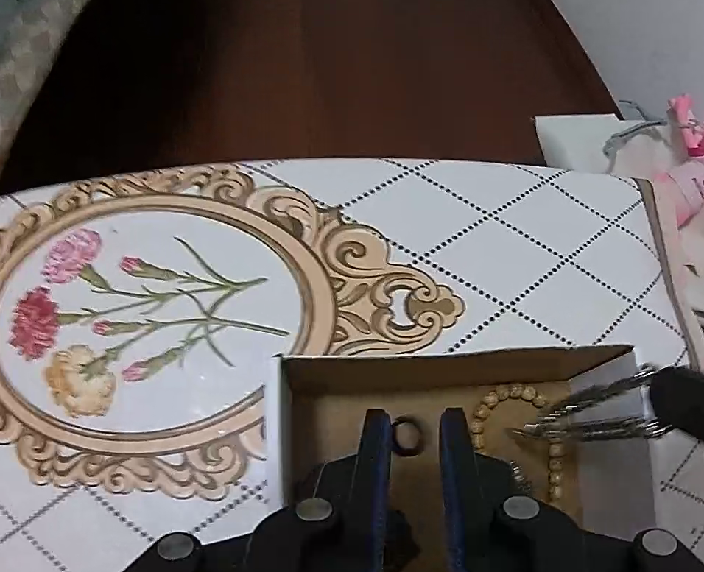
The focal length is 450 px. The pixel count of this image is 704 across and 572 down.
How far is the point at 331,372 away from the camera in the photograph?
0.203m

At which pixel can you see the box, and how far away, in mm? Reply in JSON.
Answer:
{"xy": [444, 359], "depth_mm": 192}

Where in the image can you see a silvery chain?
(599, 410)

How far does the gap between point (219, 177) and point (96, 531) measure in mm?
238

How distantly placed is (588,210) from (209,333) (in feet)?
0.936

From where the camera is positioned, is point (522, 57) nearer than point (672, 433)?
No

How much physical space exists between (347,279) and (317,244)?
0.099 ft

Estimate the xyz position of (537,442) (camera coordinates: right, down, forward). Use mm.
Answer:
(108, 92, 240)

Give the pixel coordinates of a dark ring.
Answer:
(406, 434)

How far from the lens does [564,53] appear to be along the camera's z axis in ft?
3.499

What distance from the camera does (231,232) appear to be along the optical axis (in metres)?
0.282

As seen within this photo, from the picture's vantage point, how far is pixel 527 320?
0.274 metres

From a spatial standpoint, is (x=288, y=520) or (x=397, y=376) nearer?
(x=288, y=520)

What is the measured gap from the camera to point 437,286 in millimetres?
278

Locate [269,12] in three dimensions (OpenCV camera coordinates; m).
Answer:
(-0.240, -0.727, 1.039)

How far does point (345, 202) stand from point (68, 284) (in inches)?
7.68

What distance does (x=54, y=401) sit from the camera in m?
0.230

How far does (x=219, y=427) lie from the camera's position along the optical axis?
236 millimetres

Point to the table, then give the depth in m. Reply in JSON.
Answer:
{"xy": [517, 244], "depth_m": 0.295}

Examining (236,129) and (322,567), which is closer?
(322,567)

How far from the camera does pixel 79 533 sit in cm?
20.1
